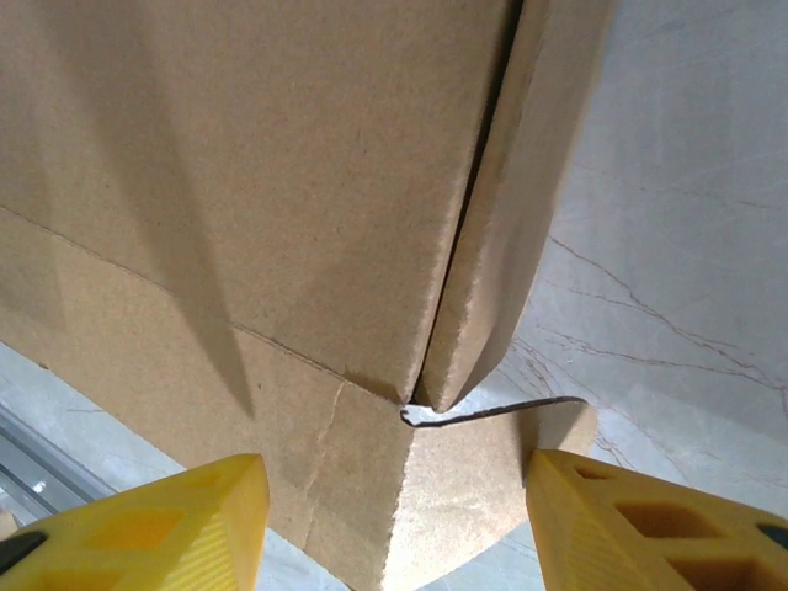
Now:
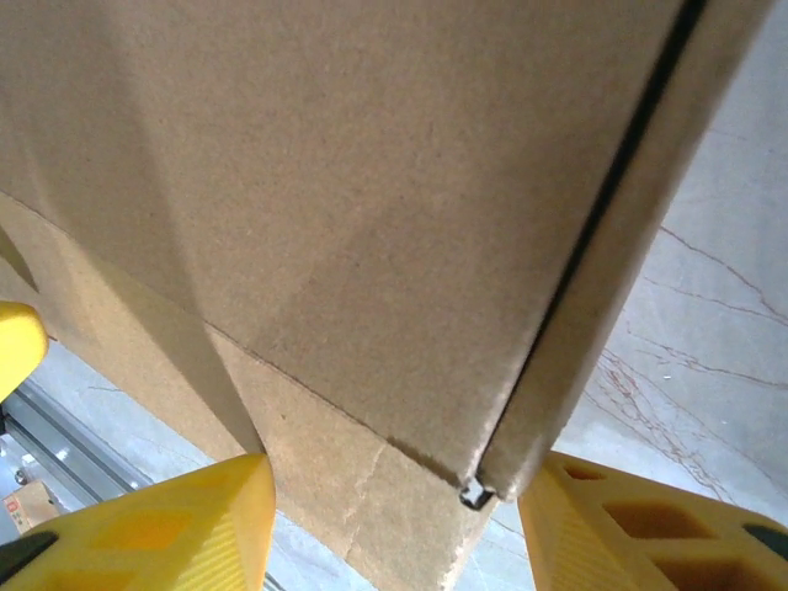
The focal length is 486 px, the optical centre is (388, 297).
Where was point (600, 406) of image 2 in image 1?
[522, 390]
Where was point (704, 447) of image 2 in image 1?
[602, 417]
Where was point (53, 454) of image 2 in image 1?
[25, 484]
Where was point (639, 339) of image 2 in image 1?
[546, 331]
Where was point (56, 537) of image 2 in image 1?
on the gripper
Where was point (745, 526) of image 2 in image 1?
on the gripper
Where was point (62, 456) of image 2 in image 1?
[34, 484]
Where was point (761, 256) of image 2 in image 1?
[626, 261]
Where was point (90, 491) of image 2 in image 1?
hidden
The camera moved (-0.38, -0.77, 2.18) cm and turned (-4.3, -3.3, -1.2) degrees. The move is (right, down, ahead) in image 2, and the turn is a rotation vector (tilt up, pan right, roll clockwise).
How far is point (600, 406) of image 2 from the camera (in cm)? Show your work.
Same point in image 1: (522, 390)
Lens distortion: small
With the camera's turn undone = (522, 390) rotated by (4.3, 3.3, 1.2) degrees = (549, 357)
Shift in x = 549 − 600 = -51 px
Pixels from centre = 549 − 388 = 161 px
Depth = (focal length × move right − pixels from centre × move ahead) / shift = (486 × (-0.38) − 161 × 2.18) / (-51) = (-184.68 − 350.98) / (-51) = -535.66 / (-51) = 10.5 cm
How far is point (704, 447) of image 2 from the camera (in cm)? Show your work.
Same point in image 1: (602, 417)
Lens distortion: small
With the camera's turn undone = (602, 417) rotated by (4.3, 3.3, 1.2) degrees = (630, 386)
Shift in x = 630 − 704 = -74 px
Pixels from centre = 630 − 388 = 242 px
Depth = (focal length × move right − pixels from centre × move ahead) / shift = (486 × (-0.38) − 242 × 2.18) / (-74) = (-184.68 − 527.56) / (-74) = -712.24 / (-74) = 9.6 cm
